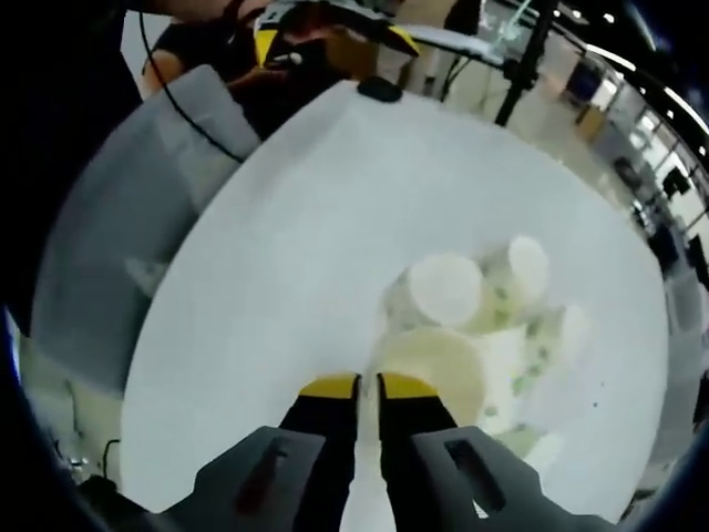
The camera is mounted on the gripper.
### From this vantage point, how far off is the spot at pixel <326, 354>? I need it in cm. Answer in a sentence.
From where the picture was taken, the spot at pixel <326, 354> is about 19.6 cm away.

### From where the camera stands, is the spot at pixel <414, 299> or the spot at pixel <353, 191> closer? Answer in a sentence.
Between the spot at pixel <414, 299> and the spot at pixel <353, 191>, the one that comes first in depth is the spot at pixel <414, 299>.

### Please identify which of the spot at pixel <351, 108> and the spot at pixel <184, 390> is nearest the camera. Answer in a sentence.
Of the spot at pixel <351, 108> and the spot at pixel <184, 390>, the shallower in depth is the spot at pixel <184, 390>.

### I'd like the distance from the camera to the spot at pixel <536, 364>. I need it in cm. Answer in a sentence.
The distance between the camera and the spot at pixel <536, 364> comes out to 15.2 cm.

